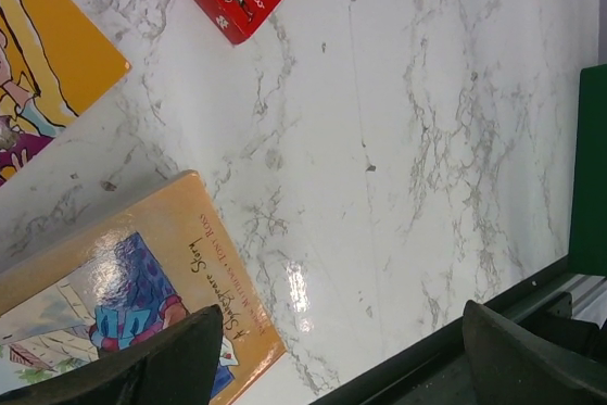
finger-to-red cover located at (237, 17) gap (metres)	0.17
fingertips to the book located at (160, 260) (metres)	0.10
